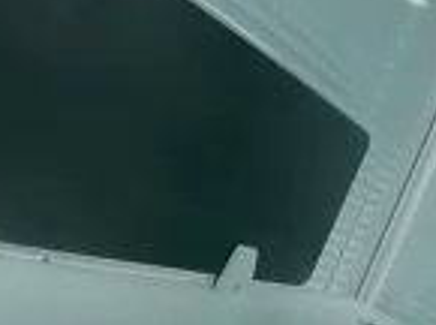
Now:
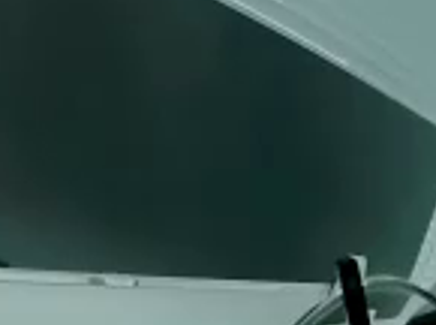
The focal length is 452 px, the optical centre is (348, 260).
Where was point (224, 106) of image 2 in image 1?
[94, 59]
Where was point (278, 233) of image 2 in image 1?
[151, 216]
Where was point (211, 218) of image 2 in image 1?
[69, 187]
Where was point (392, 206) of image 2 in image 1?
[293, 204]
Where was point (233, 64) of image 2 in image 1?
[111, 14]
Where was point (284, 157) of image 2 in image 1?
[164, 129]
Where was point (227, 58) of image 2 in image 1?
[104, 6]
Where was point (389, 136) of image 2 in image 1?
[293, 126]
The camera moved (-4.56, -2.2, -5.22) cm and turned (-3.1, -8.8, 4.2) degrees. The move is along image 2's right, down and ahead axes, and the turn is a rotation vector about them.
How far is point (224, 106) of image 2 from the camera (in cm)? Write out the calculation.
Match in image 1: (94, 59)
Lens distortion: too large to triangulate
Estimated depth ≈ 36.1 cm
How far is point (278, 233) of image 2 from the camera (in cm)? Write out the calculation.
Match in image 1: (151, 216)
Lens distortion: too large to triangulate
Estimated depth ≈ 45.5 cm
